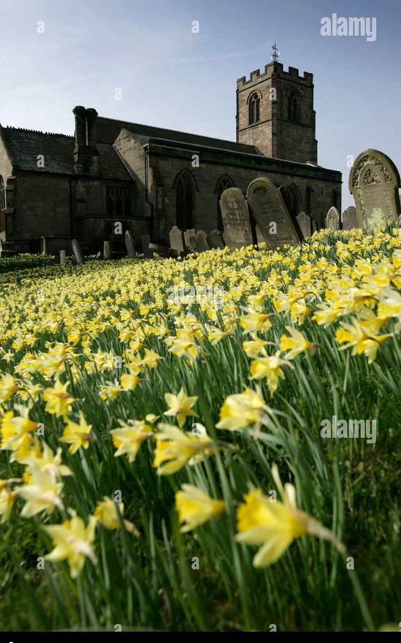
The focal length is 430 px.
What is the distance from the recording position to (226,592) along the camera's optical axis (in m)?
1.10

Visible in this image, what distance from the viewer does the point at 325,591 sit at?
0.93 m

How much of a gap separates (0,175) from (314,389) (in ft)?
104

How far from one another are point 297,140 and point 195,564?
155 ft

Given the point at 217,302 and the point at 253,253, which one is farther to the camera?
the point at 253,253

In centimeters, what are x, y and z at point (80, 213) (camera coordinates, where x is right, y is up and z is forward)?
(-762, 687, 2692)

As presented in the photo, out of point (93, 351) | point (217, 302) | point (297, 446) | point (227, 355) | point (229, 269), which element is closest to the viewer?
point (297, 446)

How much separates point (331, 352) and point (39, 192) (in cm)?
2756

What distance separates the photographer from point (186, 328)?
2.05 meters

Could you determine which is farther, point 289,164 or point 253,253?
point 289,164

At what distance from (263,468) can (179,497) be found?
0.52m

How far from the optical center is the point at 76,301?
6.56m

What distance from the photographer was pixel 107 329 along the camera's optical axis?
3826 millimetres

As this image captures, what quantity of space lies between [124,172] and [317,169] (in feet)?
59.2

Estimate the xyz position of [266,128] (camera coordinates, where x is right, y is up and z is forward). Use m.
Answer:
(6.55, 19.22, 42.33)

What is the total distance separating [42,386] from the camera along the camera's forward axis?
7.12 feet

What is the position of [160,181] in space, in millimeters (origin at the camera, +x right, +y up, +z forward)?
(-2628, 9125, 27746)

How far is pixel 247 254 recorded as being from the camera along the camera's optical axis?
870cm

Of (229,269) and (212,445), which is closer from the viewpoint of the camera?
(212,445)

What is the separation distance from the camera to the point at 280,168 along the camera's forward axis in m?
34.8

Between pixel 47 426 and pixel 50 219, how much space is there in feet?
89.3

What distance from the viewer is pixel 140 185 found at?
92.9 feet

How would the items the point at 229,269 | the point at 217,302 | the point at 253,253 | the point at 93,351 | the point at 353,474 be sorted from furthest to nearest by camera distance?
the point at 253,253, the point at 229,269, the point at 93,351, the point at 217,302, the point at 353,474
